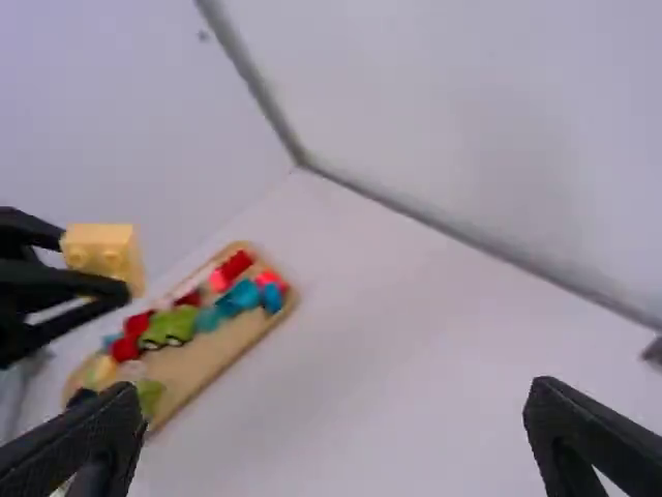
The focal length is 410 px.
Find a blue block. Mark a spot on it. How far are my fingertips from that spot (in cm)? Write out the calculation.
Where the fingertips would meet: at (335, 402), depth ~ 9.5 cm
Blue block: at (272, 297), depth ~ 54.0 cm
Forward = object depth - fingertip depth = 54.0 - 9.5 = 44.5 cm
Right of the fingertips ~ -8.0 cm
Down from the fingertips ~ 2.4 cm
Total distance = sqrt(forward**2 + right**2 + down**2) = sqrt(44.5**2 + (-8.0)**2 + 2.4**2) = 45.3 cm
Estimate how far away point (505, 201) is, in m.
0.417
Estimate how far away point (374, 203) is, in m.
0.653
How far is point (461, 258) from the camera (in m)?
0.478
